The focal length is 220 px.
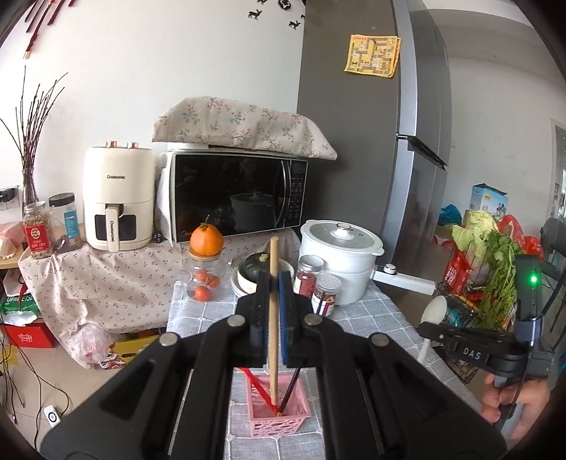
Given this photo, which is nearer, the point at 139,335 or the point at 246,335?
the point at 246,335

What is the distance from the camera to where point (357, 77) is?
0.677 m

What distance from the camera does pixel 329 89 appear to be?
803 millimetres

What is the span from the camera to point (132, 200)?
49.6cm

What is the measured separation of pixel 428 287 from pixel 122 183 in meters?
0.873

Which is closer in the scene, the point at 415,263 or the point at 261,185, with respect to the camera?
the point at 261,185

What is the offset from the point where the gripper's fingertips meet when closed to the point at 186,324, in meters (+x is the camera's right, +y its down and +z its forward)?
(-0.194, 0.194, 0.294)

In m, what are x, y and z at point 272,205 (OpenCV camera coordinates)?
(-0.004, -0.055, 0.709)

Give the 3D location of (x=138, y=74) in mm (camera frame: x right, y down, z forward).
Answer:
(-506, -556, 552)

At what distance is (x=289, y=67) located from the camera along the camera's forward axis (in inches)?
35.36

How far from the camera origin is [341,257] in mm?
492

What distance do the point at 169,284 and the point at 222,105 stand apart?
1.785ft

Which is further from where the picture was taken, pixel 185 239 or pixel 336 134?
pixel 336 134

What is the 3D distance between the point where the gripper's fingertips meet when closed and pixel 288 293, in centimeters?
3.3

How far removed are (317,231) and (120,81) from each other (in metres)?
0.878

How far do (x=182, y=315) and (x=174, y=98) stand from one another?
75.1cm

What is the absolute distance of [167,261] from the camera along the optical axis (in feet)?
1.944

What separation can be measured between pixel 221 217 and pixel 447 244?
2661mm

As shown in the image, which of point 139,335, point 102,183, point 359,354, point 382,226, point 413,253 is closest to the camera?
point 359,354

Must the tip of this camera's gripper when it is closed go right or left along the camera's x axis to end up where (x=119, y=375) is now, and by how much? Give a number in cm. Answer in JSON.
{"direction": "left", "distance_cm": 4.8}

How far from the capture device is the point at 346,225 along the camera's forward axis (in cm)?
57.8

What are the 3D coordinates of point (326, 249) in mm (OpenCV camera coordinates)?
(126, 64, 505)

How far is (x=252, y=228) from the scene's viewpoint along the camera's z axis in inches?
27.56

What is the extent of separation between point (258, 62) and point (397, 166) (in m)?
0.758

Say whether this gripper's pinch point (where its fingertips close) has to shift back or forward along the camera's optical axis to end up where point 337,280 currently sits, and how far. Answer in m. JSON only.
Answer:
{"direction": "forward", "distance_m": 0.339}

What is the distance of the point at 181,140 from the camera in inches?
17.25

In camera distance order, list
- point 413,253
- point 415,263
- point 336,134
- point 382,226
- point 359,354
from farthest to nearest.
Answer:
point 415,263
point 413,253
point 336,134
point 382,226
point 359,354
